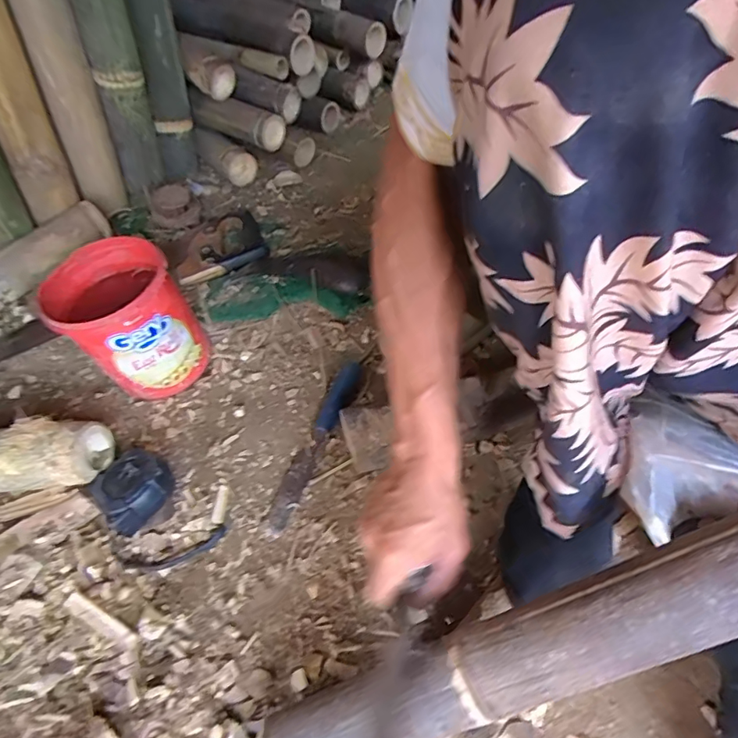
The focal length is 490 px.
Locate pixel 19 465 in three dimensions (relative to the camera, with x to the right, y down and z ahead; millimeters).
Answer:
(-373, 104, 536)

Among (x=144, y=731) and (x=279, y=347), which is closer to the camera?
(x=144, y=731)

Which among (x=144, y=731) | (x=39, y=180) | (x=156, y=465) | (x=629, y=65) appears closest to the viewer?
(x=629, y=65)

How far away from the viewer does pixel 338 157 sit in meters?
0.970

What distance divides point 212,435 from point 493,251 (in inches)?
18.96

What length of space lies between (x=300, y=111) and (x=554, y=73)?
93.9 cm

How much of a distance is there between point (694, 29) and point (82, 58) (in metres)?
0.851

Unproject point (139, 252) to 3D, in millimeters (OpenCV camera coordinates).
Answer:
(-276, -140, 607)

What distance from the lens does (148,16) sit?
2.732 ft

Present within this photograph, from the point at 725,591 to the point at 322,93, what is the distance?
1077 mm

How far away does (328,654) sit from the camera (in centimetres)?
45.4

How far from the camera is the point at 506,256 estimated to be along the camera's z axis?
0.222m

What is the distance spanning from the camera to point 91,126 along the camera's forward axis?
824 millimetres

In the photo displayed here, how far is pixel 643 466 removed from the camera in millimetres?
437

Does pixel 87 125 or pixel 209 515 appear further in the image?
pixel 87 125

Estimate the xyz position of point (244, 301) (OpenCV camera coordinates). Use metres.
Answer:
(-0.181, -0.097, 0.729)

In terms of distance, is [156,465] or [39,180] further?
[39,180]

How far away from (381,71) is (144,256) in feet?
2.558

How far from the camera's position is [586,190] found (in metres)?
0.168

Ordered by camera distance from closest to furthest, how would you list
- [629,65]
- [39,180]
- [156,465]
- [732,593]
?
[629,65] → [732,593] → [156,465] → [39,180]

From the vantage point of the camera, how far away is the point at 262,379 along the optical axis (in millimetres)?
661

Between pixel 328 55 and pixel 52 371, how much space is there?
818 millimetres

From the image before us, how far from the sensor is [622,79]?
139 millimetres
